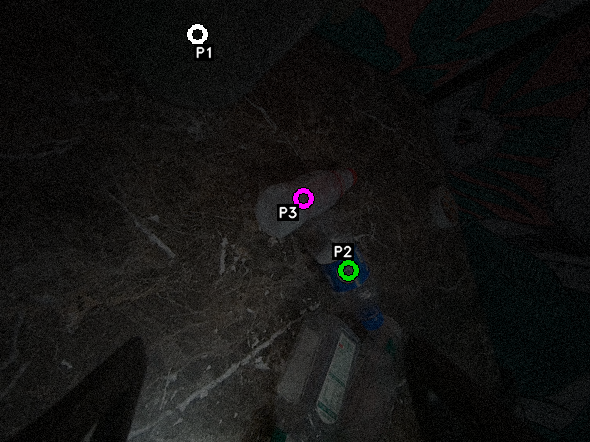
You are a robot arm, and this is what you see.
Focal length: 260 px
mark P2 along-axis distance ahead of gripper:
19.7 centimeters.
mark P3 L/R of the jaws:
Right.
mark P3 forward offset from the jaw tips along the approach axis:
20.9 centimeters.
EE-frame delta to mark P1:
Left by 5.9 centimeters, up by 10.4 centimeters, forward by 19.2 centimeters.
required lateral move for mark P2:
Right.
